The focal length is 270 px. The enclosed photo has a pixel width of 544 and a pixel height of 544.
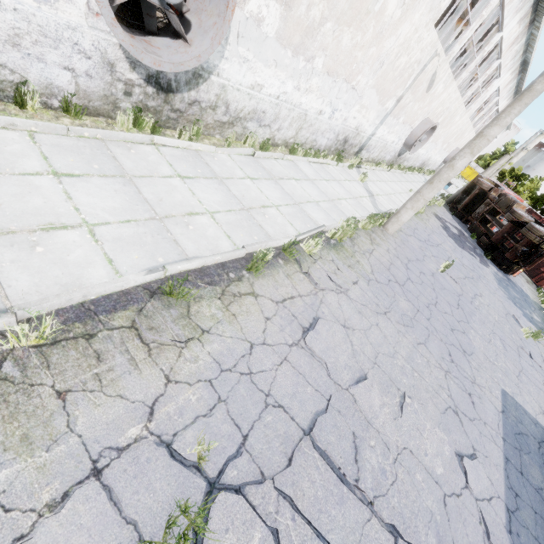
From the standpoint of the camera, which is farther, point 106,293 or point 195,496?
point 106,293

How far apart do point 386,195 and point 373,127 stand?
10.9 feet

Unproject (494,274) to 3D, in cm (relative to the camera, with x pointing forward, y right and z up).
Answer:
(1420, 1161, -11)

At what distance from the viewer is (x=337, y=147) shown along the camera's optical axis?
1225cm

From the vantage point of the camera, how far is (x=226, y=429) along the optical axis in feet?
9.09

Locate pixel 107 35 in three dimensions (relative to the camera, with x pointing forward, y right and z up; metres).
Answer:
(4.33, -2.62, 3.77)

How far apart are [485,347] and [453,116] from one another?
20011mm

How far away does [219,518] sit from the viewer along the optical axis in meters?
2.24

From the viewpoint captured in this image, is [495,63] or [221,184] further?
[495,63]

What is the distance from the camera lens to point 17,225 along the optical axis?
3.02 metres

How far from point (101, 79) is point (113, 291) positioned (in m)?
4.08

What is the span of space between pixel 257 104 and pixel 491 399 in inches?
357

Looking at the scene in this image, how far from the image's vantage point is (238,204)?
573cm

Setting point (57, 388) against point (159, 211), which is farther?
point (159, 211)

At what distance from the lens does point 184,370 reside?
2971 mm

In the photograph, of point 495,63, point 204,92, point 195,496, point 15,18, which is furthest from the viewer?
point 495,63

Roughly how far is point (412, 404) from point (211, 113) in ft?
24.4

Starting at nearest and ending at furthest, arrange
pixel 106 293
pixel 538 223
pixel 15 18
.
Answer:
1. pixel 106 293
2. pixel 15 18
3. pixel 538 223

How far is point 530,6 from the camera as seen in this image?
13.8 metres

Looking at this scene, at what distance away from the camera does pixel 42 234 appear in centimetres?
314

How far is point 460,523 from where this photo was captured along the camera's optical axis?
352cm

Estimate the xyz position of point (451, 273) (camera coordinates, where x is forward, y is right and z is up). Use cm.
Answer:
(1028, 680, -5)

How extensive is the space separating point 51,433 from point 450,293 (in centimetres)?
1018
